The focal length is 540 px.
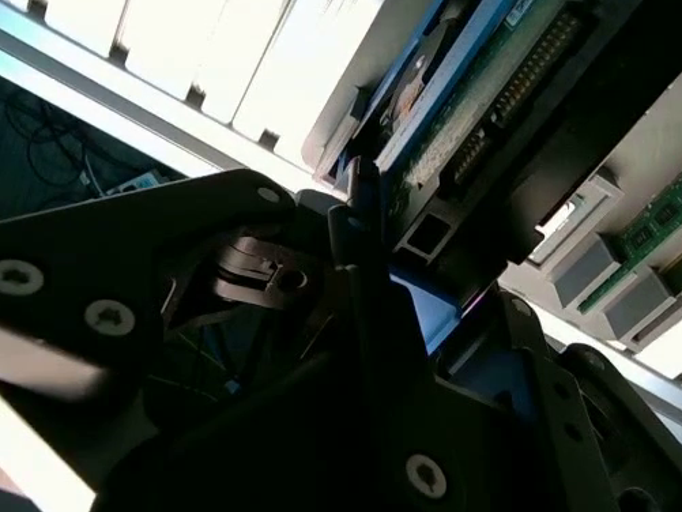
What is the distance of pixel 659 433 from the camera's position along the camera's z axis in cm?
10.3

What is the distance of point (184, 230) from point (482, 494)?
0.06 meters

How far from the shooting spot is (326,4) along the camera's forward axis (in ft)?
0.76

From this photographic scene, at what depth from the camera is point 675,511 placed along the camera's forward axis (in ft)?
0.29

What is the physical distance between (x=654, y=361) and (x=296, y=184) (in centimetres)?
23.4

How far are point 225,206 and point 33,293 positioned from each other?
0.137 ft

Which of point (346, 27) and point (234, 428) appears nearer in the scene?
point (234, 428)

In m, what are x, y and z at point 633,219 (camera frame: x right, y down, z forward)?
(0.143, -0.018, 0.257)

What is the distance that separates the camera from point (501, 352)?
11.2 cm

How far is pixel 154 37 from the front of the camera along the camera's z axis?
24.8 cm

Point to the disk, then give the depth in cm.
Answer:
(509, 78), 10.5 cm

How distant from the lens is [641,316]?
0.864 ft

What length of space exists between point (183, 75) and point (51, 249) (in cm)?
20.1

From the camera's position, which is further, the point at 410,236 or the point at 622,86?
the point at 410,236

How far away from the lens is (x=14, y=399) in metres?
0.07

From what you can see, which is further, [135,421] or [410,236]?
[410,236]

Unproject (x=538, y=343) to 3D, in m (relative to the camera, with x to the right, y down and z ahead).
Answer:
(0.042, 0.019, 0.114)

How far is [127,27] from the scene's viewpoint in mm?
247
